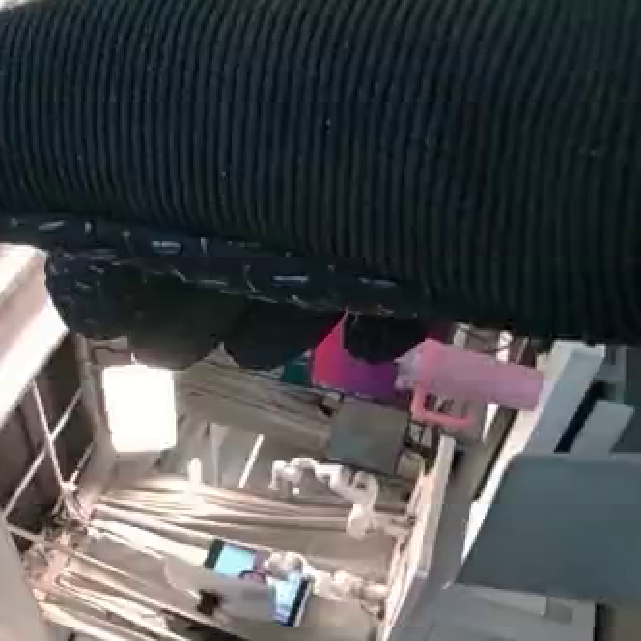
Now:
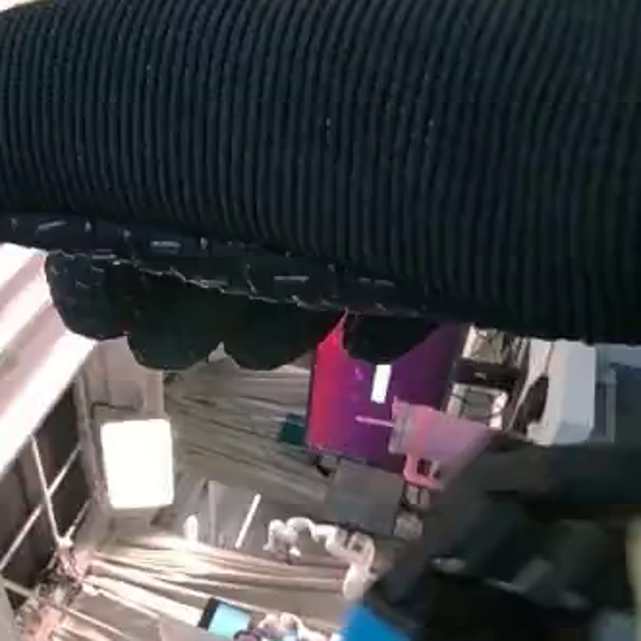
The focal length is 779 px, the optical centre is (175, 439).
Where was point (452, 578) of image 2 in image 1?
moved
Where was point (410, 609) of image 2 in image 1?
moved
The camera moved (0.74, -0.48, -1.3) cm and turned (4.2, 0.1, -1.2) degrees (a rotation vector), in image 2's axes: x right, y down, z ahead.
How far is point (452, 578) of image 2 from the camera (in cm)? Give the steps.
Same point in image 1: it moved, so can't triangulate
Depth by eye ≈ 18.5 cm
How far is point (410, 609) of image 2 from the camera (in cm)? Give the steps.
Same point in image 1: it moved, so can't triangulate
Depth by eye ≈ 18.6 cm
